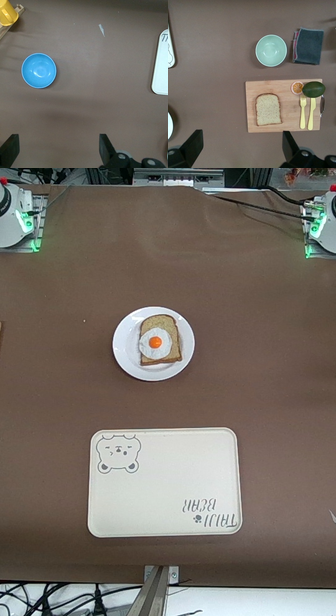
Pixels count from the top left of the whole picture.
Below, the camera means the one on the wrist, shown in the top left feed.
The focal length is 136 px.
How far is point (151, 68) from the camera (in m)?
0.561
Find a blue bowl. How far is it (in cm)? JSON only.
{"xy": [38, 71], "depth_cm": 55.9}
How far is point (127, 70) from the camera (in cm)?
56.4
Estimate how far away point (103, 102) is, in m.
0.579
